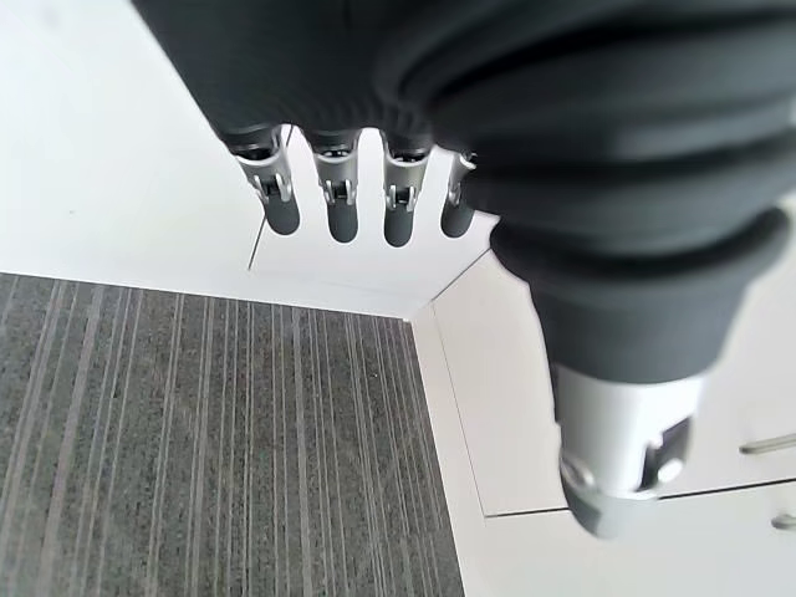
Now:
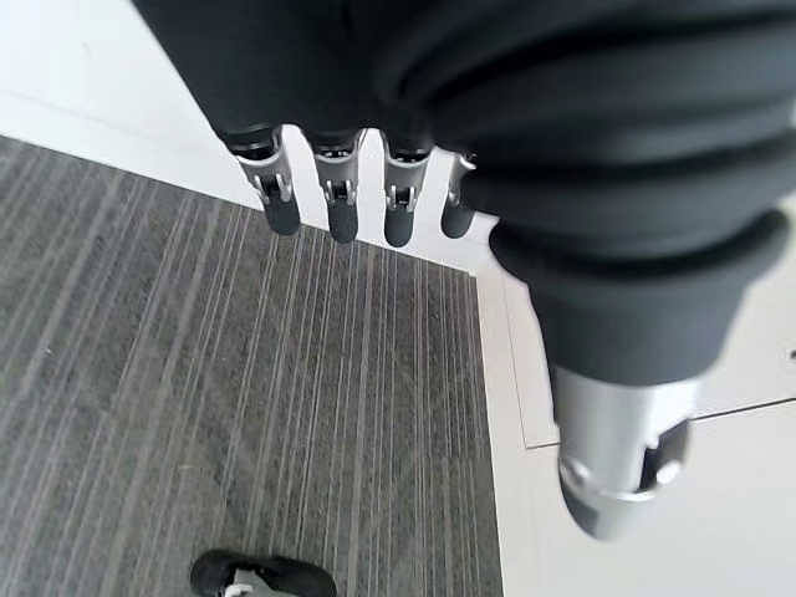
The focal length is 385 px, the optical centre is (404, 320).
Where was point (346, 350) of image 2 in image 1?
[278, 441]
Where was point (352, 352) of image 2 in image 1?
[286, 442]
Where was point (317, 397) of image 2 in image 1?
[249, 509]
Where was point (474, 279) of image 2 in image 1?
[409, 324]
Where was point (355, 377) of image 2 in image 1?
[292, 472]
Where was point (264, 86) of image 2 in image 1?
on the gripper
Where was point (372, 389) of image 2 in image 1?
[314, 481]
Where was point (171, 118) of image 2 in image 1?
[16, 205]
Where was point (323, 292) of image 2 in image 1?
[244, 376]
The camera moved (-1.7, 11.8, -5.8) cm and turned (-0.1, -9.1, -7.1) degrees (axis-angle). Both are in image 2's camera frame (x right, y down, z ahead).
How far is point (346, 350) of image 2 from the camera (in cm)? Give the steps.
Same point in image 1: (278, 441)
Lens distortion: small
With the camera's turn undone = (278, 441) rotated by (0.1, 9.1, 7.1) degrees = (330, 423)
Disparity in y = 423 − 350 = 73 px
Pixels from centre = 423 − 320 = 103 px
Depth = (focal length × move down − pixels from centre × move ahead) ÷ disparity = (385 × 11.8 − 103 × (-5.8)) ÷ 73 = (4543 − (-597.4)) ÷ 73 = 5140.4 ÷ 73 = 70.4 cm
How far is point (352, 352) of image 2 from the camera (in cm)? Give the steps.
Same point in image 1: (286, 442)
Lens distortion: small
With the camera's turn undone = (286, 442) rotated by (0.1, 9.1, 7.1) degrees = (337, 425)
Disparity in y = 425 − 352 = 73 px
Pixels from centre = 425 − 320 = 105 px
Depth = (focal length × move down − pixels from centre × move ahead) ÷ disparity = (385 × 11.8 − 105 × (-5.8)) ÷ 73 = (4543 − (-609)) ÷ 73 = 5152 ÷ 73 = 70.6 cm
